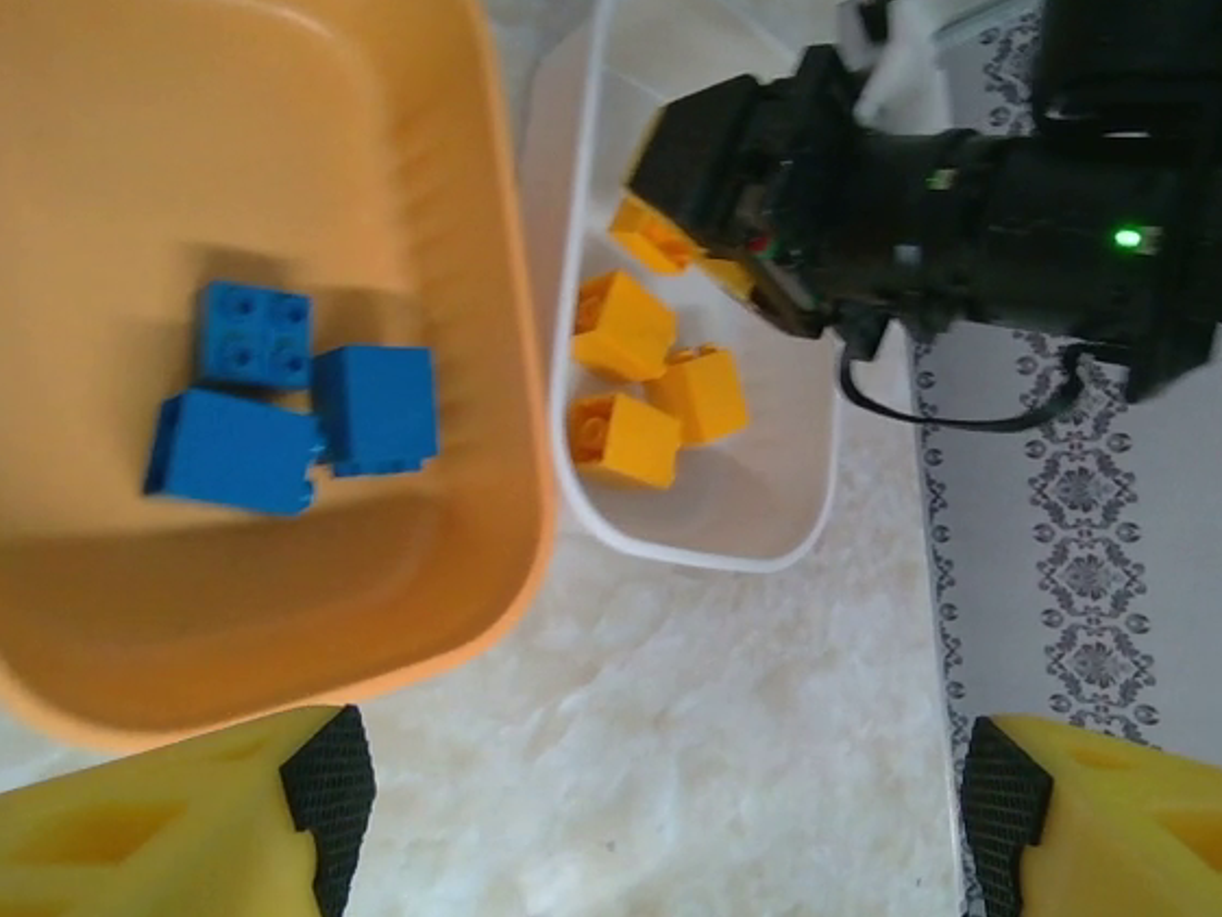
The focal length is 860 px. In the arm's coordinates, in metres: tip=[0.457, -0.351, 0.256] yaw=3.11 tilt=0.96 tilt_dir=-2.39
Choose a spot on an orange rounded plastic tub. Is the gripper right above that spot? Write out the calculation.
Orange rounded plastic tub: pixel (240, 107)
Spot straight below the gripper: (123, 637)
Offset right in the image ≈ 0.016 m
Offset up in the image ≈ 0.177 m
Image right, in the arm's axes = (cos(yaw), sin(yaw)) = (cos(3.11), sin(3.11)) = (-1.000, 0.032)
Image up, in the arm's axes = (-sin(yaw), cos(yaw)) = (-0.032, -1.000)
Move = offset right × image right + offset up × image up = 0.016 × (-1.000, 0.032) + 0.177 × (-0.032, -1.000) = (-0.022, -0.176) m
New position = tip + move = (0.457, -0.351) + (-0.022, -0.176) = (0.435, -0.527) m
Length of the move = √((-0.022)² + (-0.176)²) = 0.177 m
Lined up (within 0.02 m)? 0.177 ≥ 0.02, so no
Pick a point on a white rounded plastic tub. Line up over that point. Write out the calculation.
White rounded plastic tub: pixel (741, 499)
Spot straight below the gripper: (123, 637)
Offset right in the image ≈ 0.258 m
Offset up in the image ≈ 0.058 m
Image right, in the arm's axes = (cos(yaw), sin(yaw)) = (cos(3.11), sin(3.11)) = (-1.000, 0.032)
Image up, in the arm's axes = (-sin(yaw), cos(yaw)) = (-0.032, -1.000)
Move = offset right × image right + offset up × image up = 0.258 × (-1.000, 0.032) + 0.058 × (-0.032, -1.000) = (-0.260, -0.050) m
New position = tip + move = (0.457, -0.351) + (-0.260, -0.050) = (0.197, -0.401) m
Length of the move = √((-0.260)² + (-0.050)²) = 0.265 m
Lined up to begin with (within 0.02 m)? 0.265 ≥ 0.02, so no
